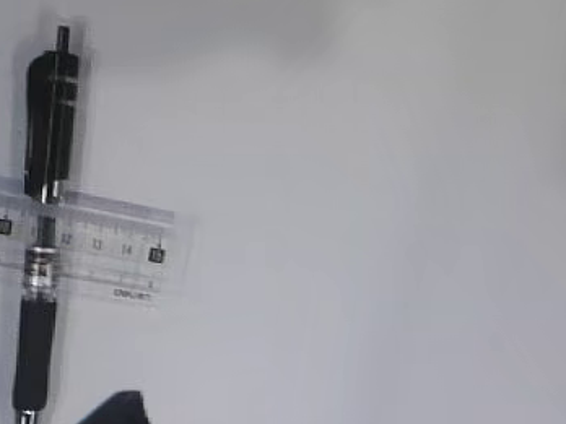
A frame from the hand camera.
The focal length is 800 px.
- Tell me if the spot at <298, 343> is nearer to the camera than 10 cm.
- No.
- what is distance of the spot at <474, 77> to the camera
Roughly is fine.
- ~31 cm.
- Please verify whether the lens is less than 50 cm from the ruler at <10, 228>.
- Yes.
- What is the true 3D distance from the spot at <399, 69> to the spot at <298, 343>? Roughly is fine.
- ~11 cm.
